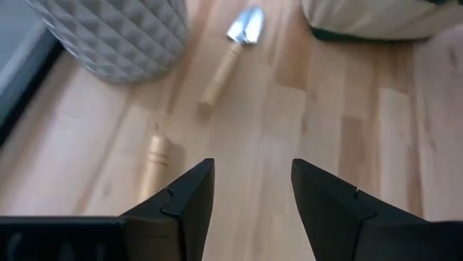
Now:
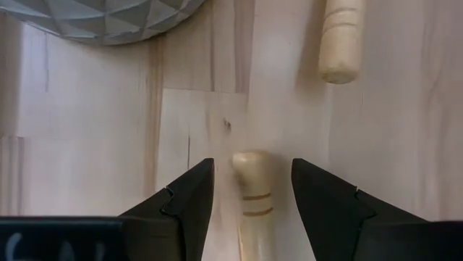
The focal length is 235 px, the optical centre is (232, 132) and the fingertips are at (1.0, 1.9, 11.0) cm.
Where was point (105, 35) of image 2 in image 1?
[112, 76]
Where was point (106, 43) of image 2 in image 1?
[112, 81]
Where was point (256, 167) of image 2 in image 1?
[162, 144]
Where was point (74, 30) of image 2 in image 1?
[100, 70]
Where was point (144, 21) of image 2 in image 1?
[131, 72]
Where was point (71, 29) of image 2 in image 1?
[100, 69]
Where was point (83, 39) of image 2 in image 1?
[103, 76]
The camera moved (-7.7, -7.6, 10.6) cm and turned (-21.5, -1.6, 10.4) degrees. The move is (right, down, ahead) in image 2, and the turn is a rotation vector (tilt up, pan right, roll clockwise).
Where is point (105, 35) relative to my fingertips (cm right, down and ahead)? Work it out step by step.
Same point in image 1: (112, 76)
Lens distortion: small
Without the rotation = (112, 76) rotated by (21.5, 1.6, -10.4) degrees = (84, -2)
Shift in y = -2 - 35 = -37 px
Pixels from centre = -2 - 132 = -134 px
Depth = (focal length * move down - pixels from centre * move ahead) / shift = (235 * (-7.6) - (-134) * 10.6) / (-37) = (-1786 - (-1420.4)) / (-37) = -365.6 / (-37) = 9.9 cm
Right of the camera = (x - centre x) * depth / focal length = (105 - 232) * 9.9 / 235 = -5.4 cm
Down from the camera = (y - centre y) * depth / focal length = (35 - 132) * 9.9 / 235 = -4.1 cm
Offset = (right, down, depth) - fingertips = (-5.4, -4.1, 9.9) - (1.0, 1.9, 11.0) = (-6.4, -6.0, -1.1) cm
Between the fingers? no
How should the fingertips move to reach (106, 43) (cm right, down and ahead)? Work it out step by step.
Same point in image 1: (112, 81)
Lens distortion: small
Without the rotation = (112, 81) rotated by (21.5, 1.6, -10.4) degrees = (86, 5)
Shift in y = 5 - 43 = -38 px
Pixels from centre = 5 - 132 = -127 px
Depth = (focal length * move down - pixels from centre * move ahead) / shift = (235 * (-7.6) - (-127) * 10.6) / (-38) = (-1786 - (-1346.2)) / (-38) = -439.8 / (-38) = 11.6 cm
Right of the camera = (x - centre x) * depth / focal length = (106 - 232) * 11.6 / 235 = -6.2 cm
Down from the camera = (y - centre y) * depth / focal length = (43 - 132) * 11.6 / 235 = -4.4 cm
Offset = (right, down, depth) - fingertips = (-6.2, -4.4, 11.6) - (1.0, 1.9, 11.0) = (-7.2, -6.3, 0.6) cm
Between the fingers? no
